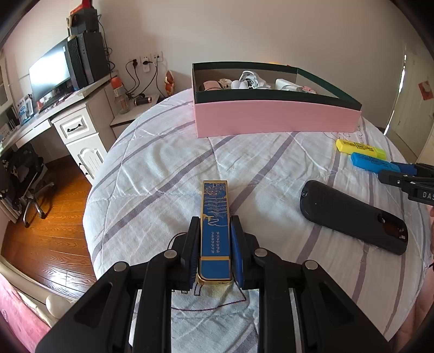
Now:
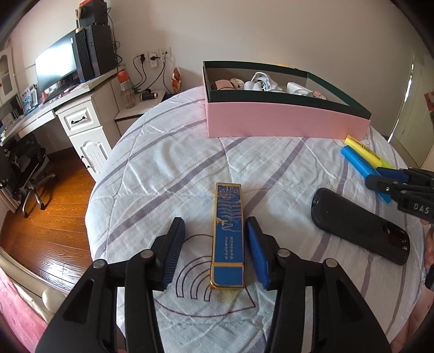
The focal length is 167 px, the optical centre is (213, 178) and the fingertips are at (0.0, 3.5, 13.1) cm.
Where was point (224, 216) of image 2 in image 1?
[211, 212]
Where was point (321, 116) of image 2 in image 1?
[311, 110]
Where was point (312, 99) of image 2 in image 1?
[301, 93]
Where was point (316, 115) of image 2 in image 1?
[306, 110]
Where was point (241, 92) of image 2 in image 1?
[228, 91]
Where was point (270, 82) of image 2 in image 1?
[257, 79]
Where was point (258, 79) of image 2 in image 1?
[246, 78]
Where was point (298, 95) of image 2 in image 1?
[286, 91]
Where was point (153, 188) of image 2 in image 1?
[145, 188]
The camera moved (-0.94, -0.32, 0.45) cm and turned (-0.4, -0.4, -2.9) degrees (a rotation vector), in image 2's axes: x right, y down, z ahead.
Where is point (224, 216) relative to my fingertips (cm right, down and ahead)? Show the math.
Match in image 1: (211, 212)
Lens distortion: small
Without the rotation = (211, 212) rotated by (0.4, 0.4, 2.9) degrees = (210, 211)
Shift in x = 210 - 224 = -14 px
Pixels from centre = 210 - 213 = -3 px
Depth = (focal length * move right - pixels from centre * move ahead) / shift = (167 * (-0.94) - (-3) * 0.45) / (-14) = (-156.98 - (-1.35)) / (-14) = -155.63 / (-14) = 11.1 cm
Right of the camera = (x - centre x) * depth / focal length = (224 - 213) * 11.1 / 167 = 0.7 cm
Down from the camera = (y - centre y) * depth / focal length = (216 - 178) * 11.1 / 167 = 2.5 cm
Offset = (right, down, depth) - fingertips = (0.7, 2.5, 11.1) - (0.0, 3.5, 13.1) = (0.7, -1.0, -2.0) cm
Between the fingers? maybe
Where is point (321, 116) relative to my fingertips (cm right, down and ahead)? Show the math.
Match in image 1: (311, 110)
Lens distortion: too large to triangulate
Depth by eye ≈ 18.0 cm
Right of the camera ≈ 14.7 cm
Down from the camera ≈ -8.4 cm
Offset = (right, down, depth) - fingertips = (14.7, -8.4, 18.0) - (0.0, 3.5, 13.1) = (14.7, -11.9, 4.9) cm
Between the fingers? no
